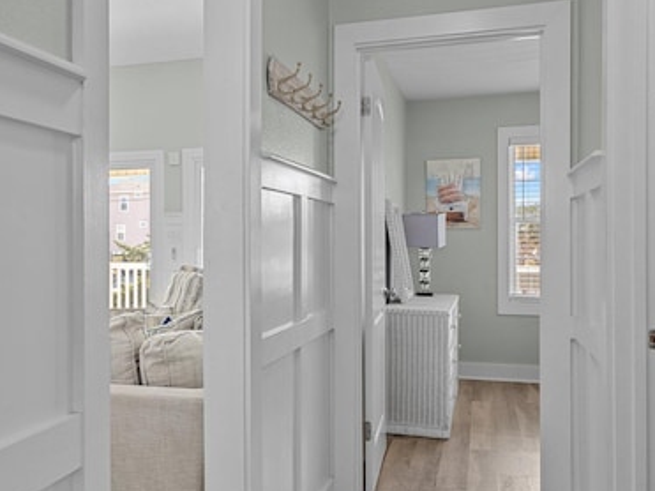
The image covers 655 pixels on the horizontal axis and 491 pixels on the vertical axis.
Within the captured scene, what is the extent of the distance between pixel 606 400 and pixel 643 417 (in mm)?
303

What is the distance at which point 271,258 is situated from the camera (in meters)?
2.21

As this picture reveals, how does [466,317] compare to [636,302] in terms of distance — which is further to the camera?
[466,317]

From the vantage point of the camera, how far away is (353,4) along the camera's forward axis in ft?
10.1

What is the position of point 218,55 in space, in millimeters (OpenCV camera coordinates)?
(-318, -548, 1968)

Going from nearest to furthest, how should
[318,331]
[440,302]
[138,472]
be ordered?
1. [138,472]
2. [318,331]
3. [440,302]

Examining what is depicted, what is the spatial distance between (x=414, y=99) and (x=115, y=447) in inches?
184

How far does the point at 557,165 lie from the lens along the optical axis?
2891 millimetres

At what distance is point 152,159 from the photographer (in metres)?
5.70

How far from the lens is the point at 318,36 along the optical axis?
9.48ft

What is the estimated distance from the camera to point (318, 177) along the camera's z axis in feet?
9.05

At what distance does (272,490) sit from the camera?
225cm

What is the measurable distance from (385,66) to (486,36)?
6.95ft

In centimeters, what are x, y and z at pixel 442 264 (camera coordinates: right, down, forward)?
(101, 17, 633)

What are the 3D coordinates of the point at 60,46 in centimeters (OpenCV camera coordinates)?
(-42, -31, 104)

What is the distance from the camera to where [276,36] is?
7.49ft

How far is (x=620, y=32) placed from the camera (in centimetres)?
211

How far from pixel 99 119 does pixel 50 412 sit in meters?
0.48

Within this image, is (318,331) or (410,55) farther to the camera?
(410,55)

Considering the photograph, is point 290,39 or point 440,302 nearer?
point 290,39

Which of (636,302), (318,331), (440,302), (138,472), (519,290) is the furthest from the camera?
(519,290)

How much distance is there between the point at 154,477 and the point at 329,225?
1275 millimetres

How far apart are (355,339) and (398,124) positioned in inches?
125
